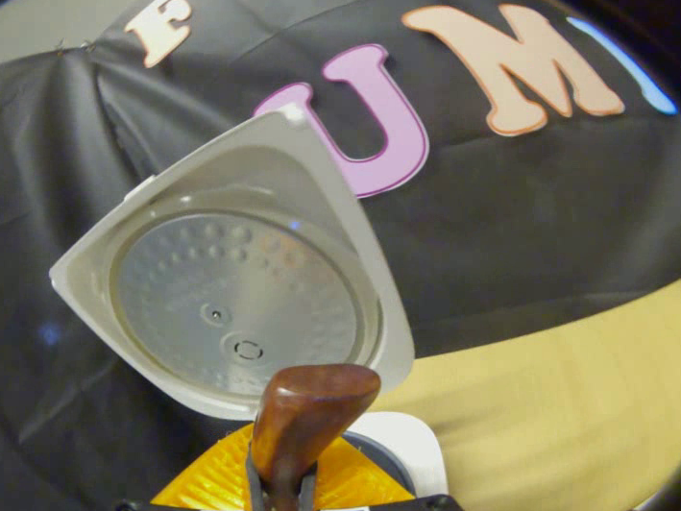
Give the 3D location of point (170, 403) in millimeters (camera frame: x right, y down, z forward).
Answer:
(-414, 414, 592)

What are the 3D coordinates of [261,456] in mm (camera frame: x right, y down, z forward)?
(-22, 72, 76)

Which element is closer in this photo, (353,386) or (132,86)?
(353,386)

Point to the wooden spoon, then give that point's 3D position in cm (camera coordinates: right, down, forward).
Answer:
(307, 415), at (-0.7, 4.5, 6.7)

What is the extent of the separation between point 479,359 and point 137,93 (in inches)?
38.34

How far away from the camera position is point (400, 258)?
551mm

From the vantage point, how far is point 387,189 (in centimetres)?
50.9

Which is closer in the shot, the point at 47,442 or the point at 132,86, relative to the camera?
the point at 47,442

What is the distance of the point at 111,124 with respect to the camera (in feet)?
1.92

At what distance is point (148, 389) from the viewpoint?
22.71 inches

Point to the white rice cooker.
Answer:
(243,297)

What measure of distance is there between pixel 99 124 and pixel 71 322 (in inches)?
23.64

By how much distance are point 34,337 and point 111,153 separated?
549 millimetres

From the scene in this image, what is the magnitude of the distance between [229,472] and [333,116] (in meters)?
0.54

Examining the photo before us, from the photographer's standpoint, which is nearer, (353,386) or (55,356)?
(353,386)

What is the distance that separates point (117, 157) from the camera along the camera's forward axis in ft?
1.90

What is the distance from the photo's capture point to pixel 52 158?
0.49 meters

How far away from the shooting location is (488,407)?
31.7cm

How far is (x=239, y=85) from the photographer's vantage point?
49.9 cm
